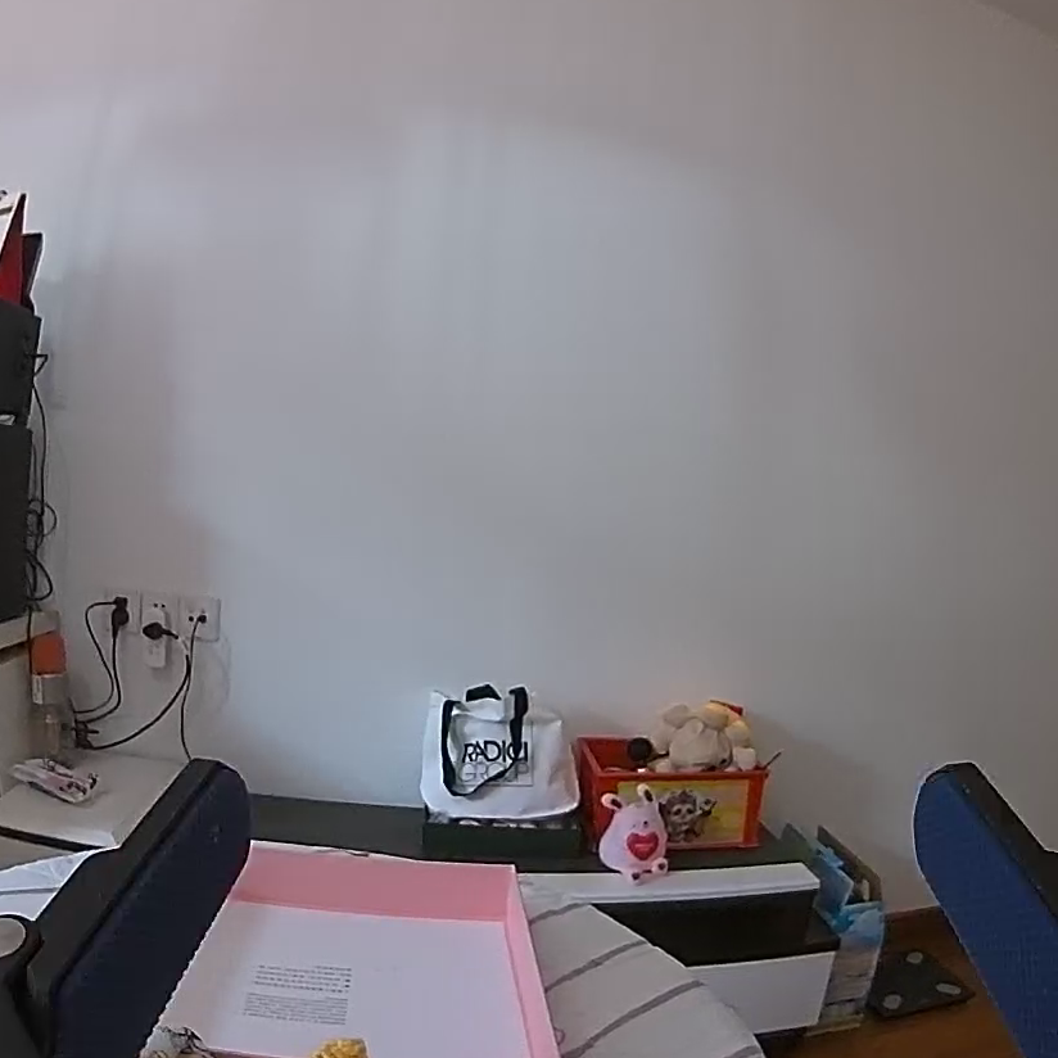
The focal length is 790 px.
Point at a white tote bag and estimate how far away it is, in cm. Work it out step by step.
Location: (497, 755)
Endpoints: (422, 749), (570, 754)
Span in pixels = sqrt((570 - 422)**2 + (754 - 749)**2) = 148 px
True span ~ 29.5 cm
Distance from the camera = focal length * true span / span in pixels = 790 * 29.5 / 148 = 157.5 cm
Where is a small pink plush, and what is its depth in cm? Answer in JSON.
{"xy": [633, 841], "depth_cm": 136.4}
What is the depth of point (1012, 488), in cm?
186.0
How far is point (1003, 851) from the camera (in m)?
0.08
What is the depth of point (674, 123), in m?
1.66
